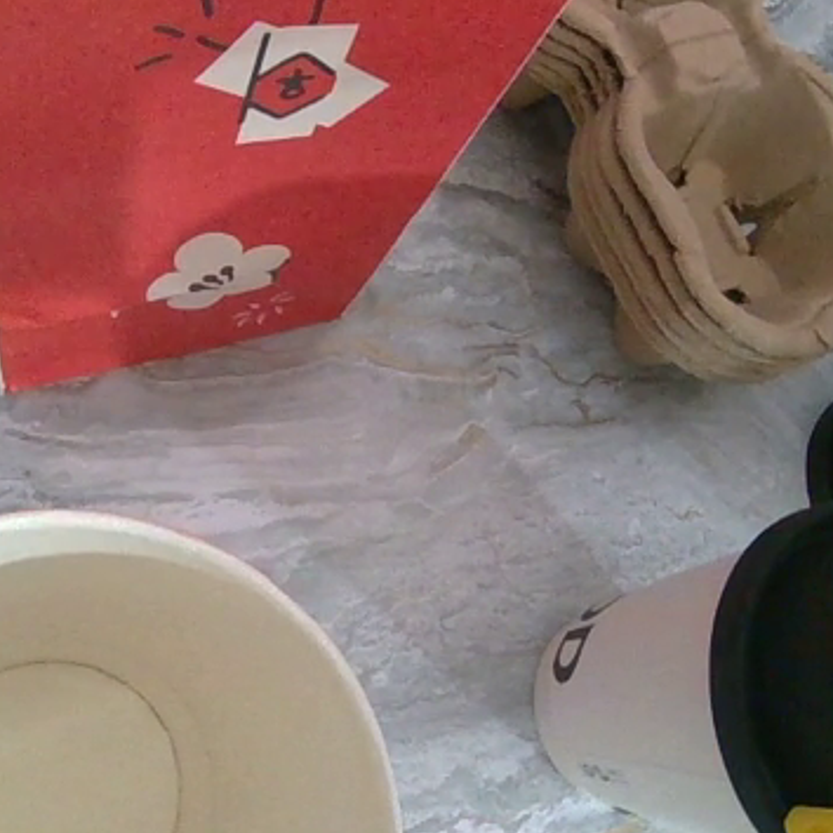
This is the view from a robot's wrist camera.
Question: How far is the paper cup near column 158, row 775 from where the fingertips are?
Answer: 13.7 centimeters in a straight line.

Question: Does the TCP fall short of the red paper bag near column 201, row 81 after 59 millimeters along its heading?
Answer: yep

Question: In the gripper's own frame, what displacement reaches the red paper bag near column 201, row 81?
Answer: Move 3.1 centimeters left, 5.8 centimeters up and 9.8 centimeters forward.

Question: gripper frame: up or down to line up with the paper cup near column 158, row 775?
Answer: For pointing at the paper cup near column 158, row 775, the required vertical shift in the gripper's own frame is down.

